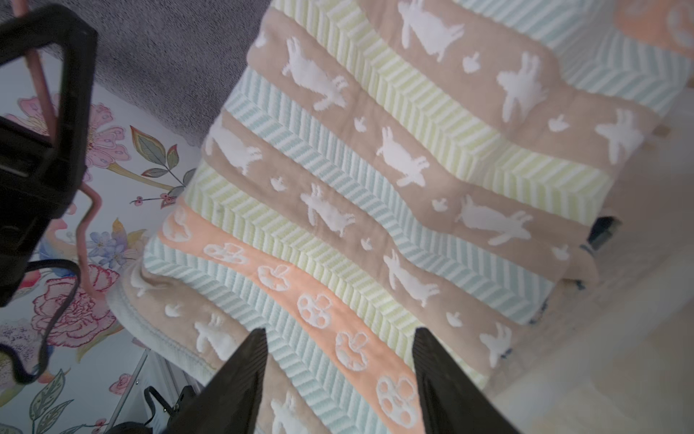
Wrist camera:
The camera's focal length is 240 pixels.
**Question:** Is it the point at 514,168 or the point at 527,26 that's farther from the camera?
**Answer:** The point at 514,168.

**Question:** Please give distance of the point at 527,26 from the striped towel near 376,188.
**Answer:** 111 mm.

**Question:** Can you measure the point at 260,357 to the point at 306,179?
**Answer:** 106 mm.

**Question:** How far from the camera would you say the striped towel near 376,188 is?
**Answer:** 170 mm.

